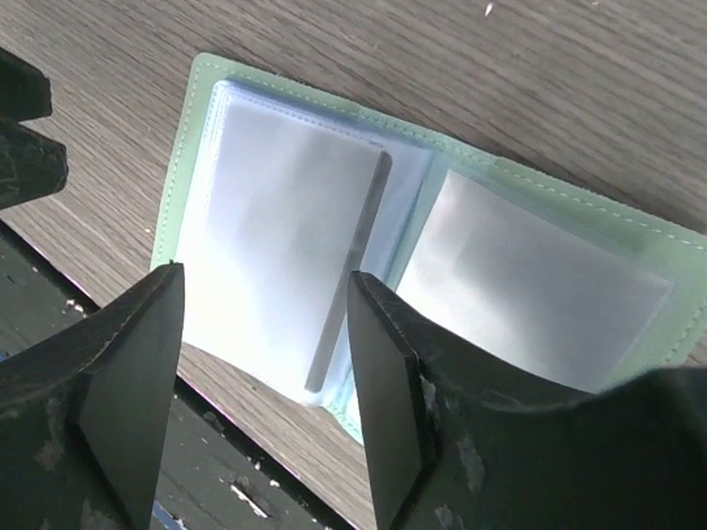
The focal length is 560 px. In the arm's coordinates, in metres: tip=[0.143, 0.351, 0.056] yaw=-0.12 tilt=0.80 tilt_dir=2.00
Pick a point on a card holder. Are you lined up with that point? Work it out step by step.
Card holder: at (652, 275)
Going straight down, the gripper lands at: (307, 254)
Gap right in the picture ~ 0.092 m
Gap up in the picture ~ 0.003 m
Picture right, in the arm's axes = (cos(yaw), sin(yaw)) = (cos(-0.12), sin(-0.12)) = (0.993, -0.120)
Picture up, in the arm's axes = (-sin(yaw), cos(yaw)) = (0.120, 0.993)
Move = gap right * picture right + gap up * picture up = 0.092 * (0.993, -0.120) + 0.003 * (0.120, 0.993) = (0.092, -0.008) m
Goal = tip + move = (0.143, 0.351) + (0.092, -0.008) = (0.235, 0.343) m
Distance to move = sqrt(0.092**2 + (-0.008)**2) = 0.092 m
Lined up (within 0.02 m)? 0.092 >= 0.02, so no
